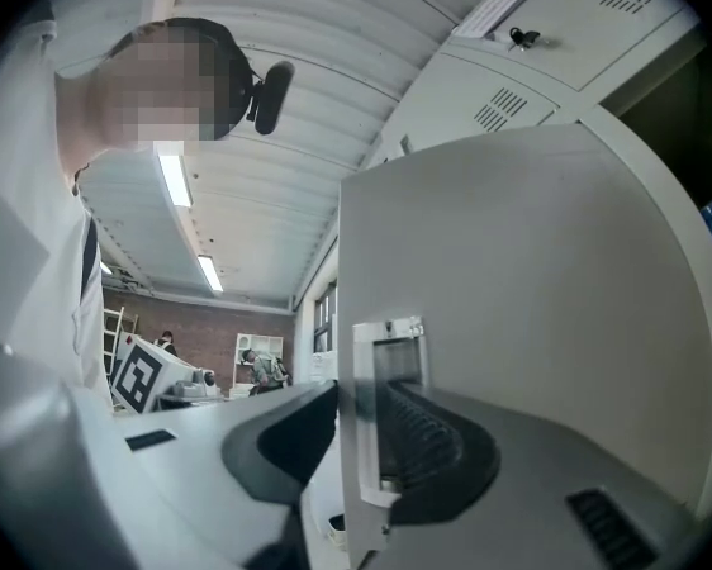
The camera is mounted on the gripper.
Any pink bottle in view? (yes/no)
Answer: No.
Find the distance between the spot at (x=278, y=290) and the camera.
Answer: 4.10 m.
